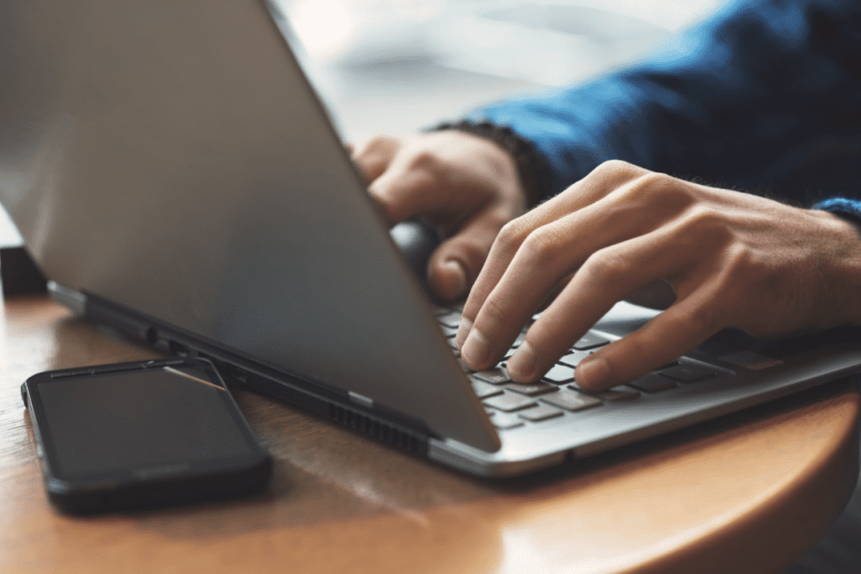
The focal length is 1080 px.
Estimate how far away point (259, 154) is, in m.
0.369
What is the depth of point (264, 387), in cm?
44.7
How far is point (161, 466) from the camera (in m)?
0.355
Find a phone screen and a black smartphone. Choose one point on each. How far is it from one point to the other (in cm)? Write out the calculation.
Phone screen: pixel (139, 422), depth ≈ 38.7 cm
Black smartphone: pixel (142, 435), depth ≈ 37.7 cm
Difference in the image plane ≈ 0.5 cm
Depth difference = 38.7 - 37.7 = 1.0 cm
Straight-line distance = sqrt(difference in the image plane^2 + depth difference^2) = sqrt(0.5^2 + 1.0^2) = 1.1 cm
